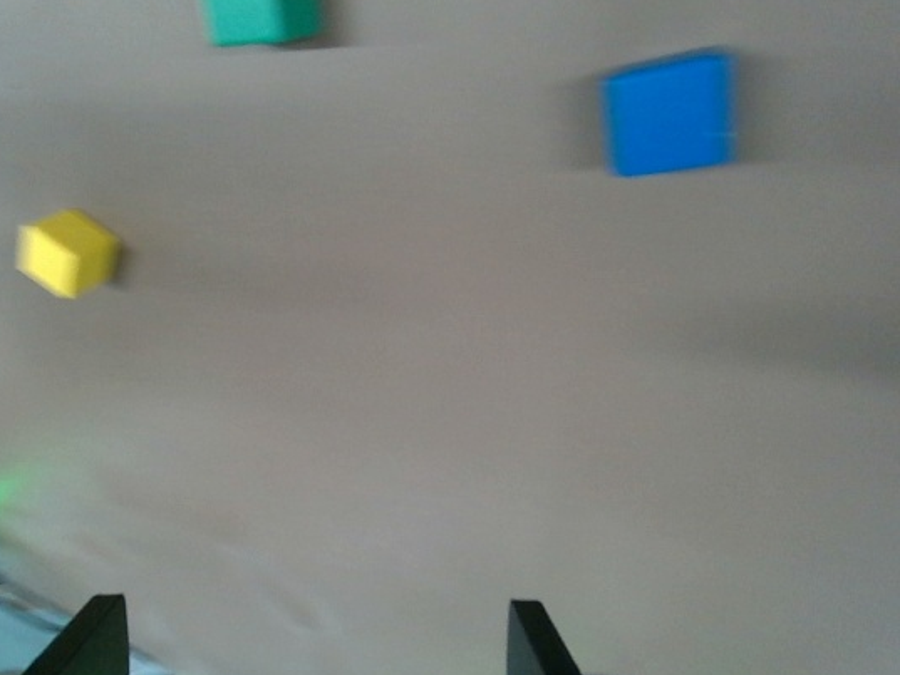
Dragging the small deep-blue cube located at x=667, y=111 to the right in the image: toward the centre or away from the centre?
Away from the centre
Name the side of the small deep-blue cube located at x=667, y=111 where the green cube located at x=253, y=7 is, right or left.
Left
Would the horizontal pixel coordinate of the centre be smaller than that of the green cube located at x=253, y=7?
No
